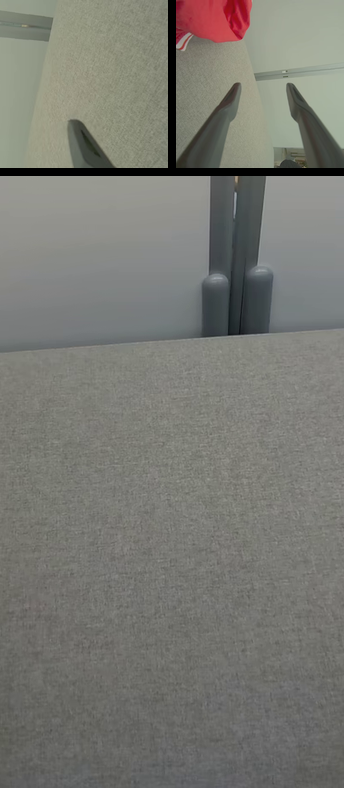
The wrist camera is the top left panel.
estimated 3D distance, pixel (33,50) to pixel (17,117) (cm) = 25.9
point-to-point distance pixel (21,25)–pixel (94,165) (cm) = 67.4
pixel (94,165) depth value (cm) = 8.2
